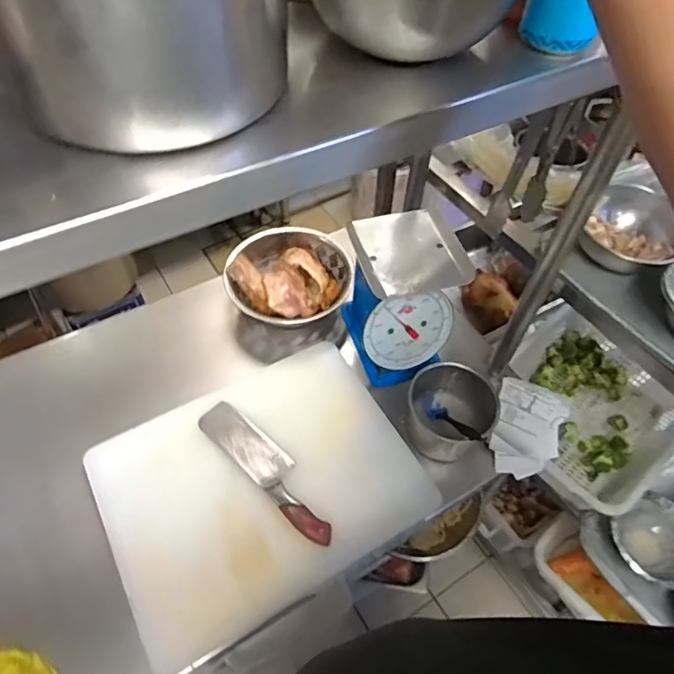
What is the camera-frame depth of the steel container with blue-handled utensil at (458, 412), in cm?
82.7
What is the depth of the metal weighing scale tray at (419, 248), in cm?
81.7
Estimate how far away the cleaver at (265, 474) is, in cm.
78.7
